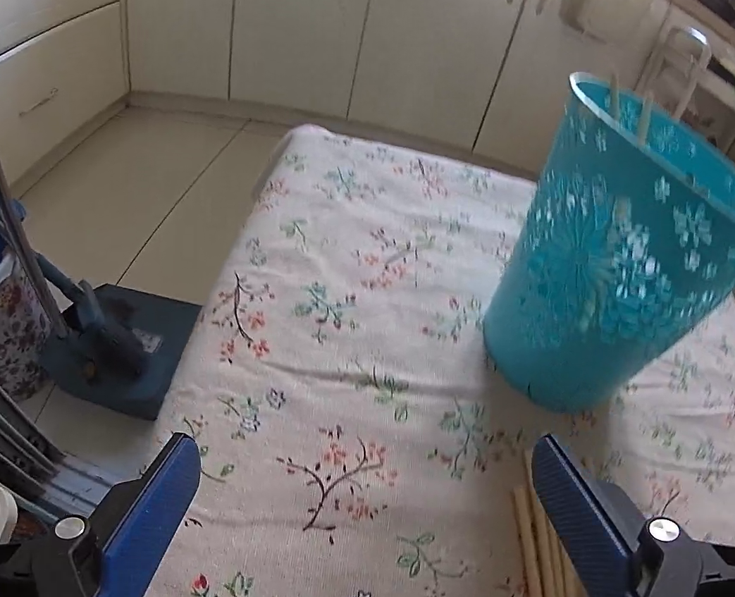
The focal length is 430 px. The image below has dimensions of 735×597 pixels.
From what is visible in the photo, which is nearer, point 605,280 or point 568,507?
point 568,507

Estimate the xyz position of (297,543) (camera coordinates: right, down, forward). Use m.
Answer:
(-0.030, 0.104, 0.162)

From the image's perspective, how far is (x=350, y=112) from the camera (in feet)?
3.844

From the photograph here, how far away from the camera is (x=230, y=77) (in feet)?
3.690

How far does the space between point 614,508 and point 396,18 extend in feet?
3.789

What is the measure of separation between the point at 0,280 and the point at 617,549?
0.648 metres

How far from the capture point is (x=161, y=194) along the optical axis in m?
0.956

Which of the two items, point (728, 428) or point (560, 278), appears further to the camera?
point (728, 428)

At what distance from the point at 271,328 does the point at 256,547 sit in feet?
0.386

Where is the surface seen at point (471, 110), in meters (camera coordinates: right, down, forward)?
(0.286, -0.520, 1.097)

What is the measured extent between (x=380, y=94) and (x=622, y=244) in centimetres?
110.7

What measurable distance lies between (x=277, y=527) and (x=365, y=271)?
0.167m

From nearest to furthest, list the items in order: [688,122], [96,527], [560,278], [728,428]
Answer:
[96,527], [560,278], [728,428], [688,122]

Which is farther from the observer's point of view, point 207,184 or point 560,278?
point 207,184

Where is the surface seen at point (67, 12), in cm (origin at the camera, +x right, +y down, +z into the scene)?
(-77.6, -76.1, 74.2)

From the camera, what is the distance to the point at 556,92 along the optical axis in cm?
99.7

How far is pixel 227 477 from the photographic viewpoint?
17.5 centimetres

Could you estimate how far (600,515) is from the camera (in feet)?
0.240

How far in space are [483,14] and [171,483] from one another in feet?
3.778

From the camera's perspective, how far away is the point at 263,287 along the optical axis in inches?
9.93

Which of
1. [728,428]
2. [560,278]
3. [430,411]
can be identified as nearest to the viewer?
[560,278]

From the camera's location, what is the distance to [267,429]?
196 millimetres

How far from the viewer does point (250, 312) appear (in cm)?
23.9
